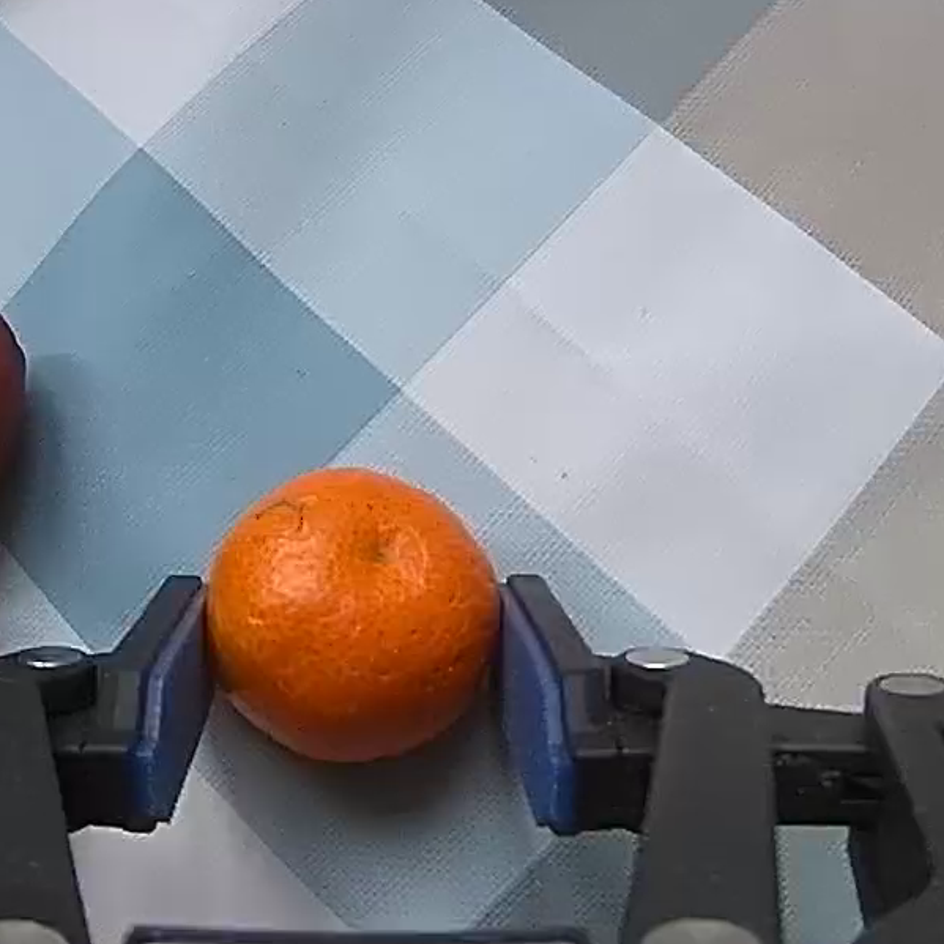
Prompt: To bring the mandarin to the checked cloth located at <506, 13>, should the robot move it toward the left or the right side of the image?
(1) right
(2) left
Response: 1

Prompt: Is the mandarin too wide for the fingers, given they open to 2 cm?
(1) No
(2) Yes
Response: 2

Prompt: Does the mandarin have to move farther from or closer to the camera to get to the checked cloth located at <506, 13>?
(1) closer
(2) farther
Response: 2

Prompt: Which way in the image, up or down, should the robot move the checked cloth located at <506, 13> to put it at the mandarin?
(1) down
(2) up
Response: 1

